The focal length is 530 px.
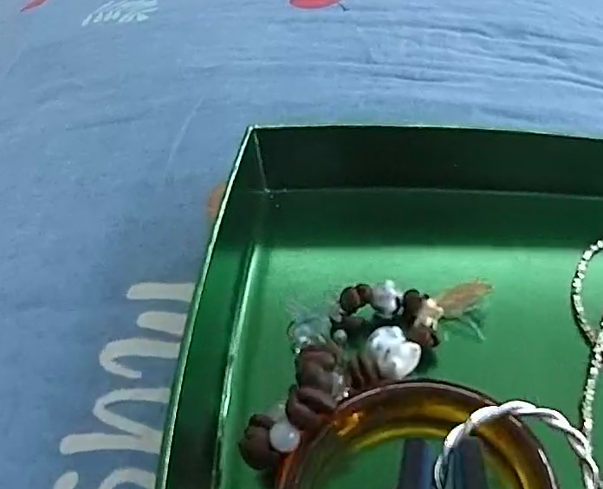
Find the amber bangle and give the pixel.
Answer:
[521,466]

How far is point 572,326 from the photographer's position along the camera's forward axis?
161 mm

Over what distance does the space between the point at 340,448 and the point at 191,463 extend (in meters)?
0.04

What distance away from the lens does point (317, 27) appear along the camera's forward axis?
1.163ft

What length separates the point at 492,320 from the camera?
168 millimetres

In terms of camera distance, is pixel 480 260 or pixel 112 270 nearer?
pixel 480 260

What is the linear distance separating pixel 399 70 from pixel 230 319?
198 mm

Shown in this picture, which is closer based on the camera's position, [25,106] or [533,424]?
[533,424]

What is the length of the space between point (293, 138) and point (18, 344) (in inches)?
5.32

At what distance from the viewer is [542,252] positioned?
0.18m

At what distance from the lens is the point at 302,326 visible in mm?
158

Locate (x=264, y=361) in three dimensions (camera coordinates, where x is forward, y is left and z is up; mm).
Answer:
(168, 12, -37)

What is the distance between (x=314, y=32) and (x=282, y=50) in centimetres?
3.4

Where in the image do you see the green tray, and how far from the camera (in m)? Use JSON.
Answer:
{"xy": [538, 164], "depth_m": 0.197}

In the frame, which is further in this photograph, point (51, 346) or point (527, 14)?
point (527, 14)

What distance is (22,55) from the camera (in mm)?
413

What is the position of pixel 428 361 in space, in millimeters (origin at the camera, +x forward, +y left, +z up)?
(160, -39, -37)

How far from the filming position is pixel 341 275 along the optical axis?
189 millimetres

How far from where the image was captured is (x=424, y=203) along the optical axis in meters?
0.21
